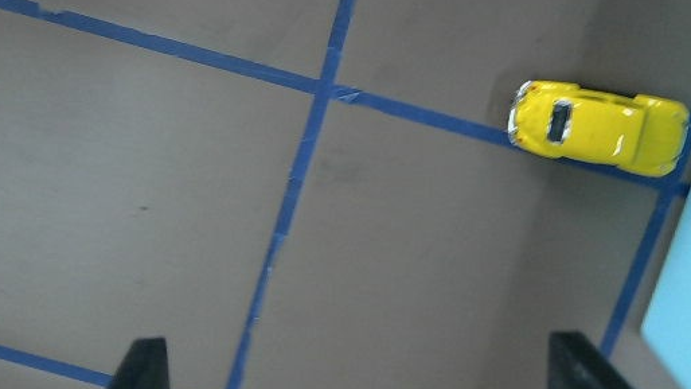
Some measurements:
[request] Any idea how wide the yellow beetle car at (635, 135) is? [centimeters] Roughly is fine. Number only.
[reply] 4
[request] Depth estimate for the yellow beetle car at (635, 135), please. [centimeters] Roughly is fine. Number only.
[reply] 37
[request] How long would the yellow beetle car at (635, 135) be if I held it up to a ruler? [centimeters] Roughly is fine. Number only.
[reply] 10
